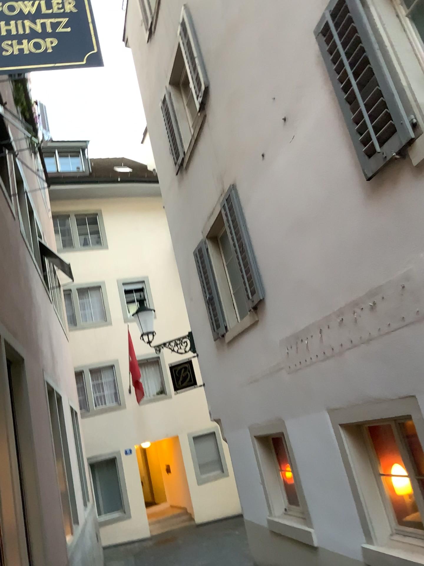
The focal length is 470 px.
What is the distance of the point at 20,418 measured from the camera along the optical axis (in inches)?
160

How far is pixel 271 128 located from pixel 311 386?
2.66 m

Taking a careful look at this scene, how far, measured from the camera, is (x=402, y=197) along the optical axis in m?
3.17

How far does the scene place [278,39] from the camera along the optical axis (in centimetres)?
446

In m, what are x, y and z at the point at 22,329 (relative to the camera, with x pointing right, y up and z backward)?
(-1.87, -0.52, -4.65)

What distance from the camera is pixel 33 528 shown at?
4.32m

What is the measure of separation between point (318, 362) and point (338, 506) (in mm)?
1396

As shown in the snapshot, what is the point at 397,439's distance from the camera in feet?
12.7

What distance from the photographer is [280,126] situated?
184 inches

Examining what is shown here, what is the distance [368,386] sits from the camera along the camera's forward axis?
3.86 m

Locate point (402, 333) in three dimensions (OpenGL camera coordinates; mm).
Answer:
(1382, -411, -3408)

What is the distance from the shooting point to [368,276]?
366 cm

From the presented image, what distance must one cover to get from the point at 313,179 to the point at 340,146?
491 millimetres

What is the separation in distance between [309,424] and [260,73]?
12.1ft

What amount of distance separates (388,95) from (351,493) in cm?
338

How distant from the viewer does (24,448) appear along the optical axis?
13.7 ft

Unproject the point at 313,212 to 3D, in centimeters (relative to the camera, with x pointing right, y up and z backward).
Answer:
(93, 59, -428)
